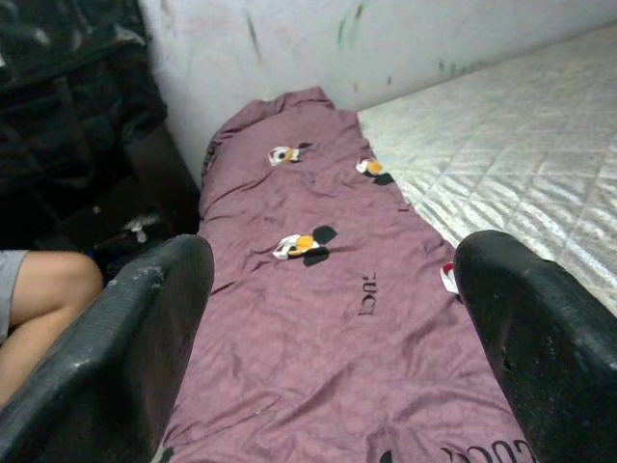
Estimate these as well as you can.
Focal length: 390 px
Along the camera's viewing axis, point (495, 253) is 8.3 centimetres out.
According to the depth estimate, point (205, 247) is 10.1 centimetres from the camera.
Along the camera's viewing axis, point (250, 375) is 56.5 centimetres out.
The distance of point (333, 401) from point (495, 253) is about 45.0 centimetres.
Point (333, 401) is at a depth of 48.3 centimetres.
